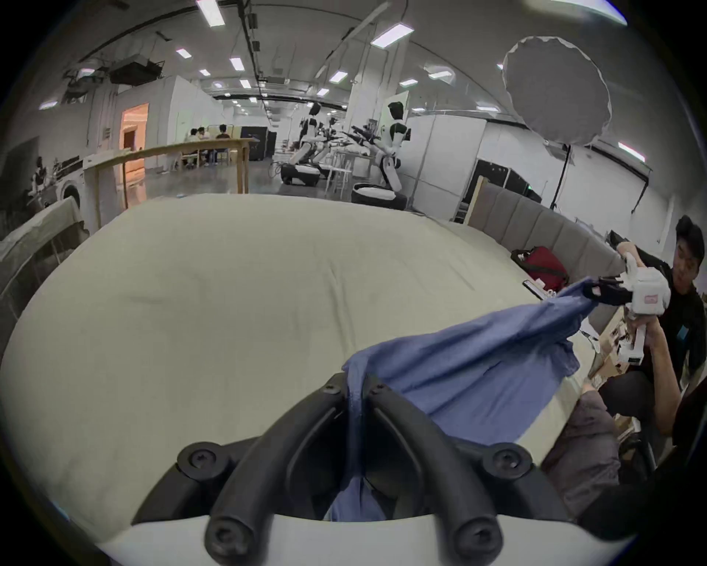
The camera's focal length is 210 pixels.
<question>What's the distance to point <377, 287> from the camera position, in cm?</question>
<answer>Maybe 41.3 cm.</answer>
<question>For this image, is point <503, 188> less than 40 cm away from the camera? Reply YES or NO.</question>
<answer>NO.</answer>
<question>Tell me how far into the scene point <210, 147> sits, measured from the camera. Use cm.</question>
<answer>It's roughly 112.9 cm from the lens.</answer>
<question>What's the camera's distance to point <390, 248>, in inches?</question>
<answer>Around 23.6 in.</answer>
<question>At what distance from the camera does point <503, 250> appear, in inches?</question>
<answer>38.8 in.</answer>
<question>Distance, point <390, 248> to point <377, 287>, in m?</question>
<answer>Straight line: 0.225 m.</answer>
